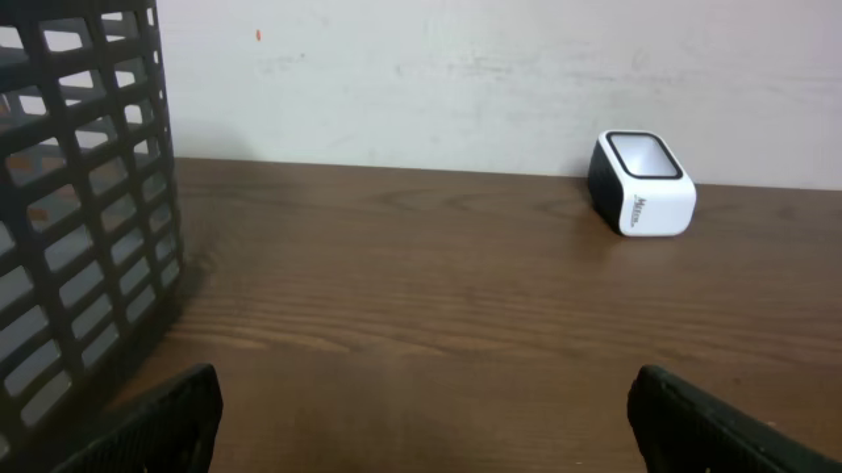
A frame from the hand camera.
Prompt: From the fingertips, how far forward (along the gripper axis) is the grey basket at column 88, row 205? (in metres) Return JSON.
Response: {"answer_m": 0.131}

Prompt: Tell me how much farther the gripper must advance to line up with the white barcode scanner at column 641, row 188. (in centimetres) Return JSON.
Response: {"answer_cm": 36.1}

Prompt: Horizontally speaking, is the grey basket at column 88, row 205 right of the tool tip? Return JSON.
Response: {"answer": false}

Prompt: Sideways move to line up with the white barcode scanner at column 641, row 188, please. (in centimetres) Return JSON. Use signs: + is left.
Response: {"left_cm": -23.2}

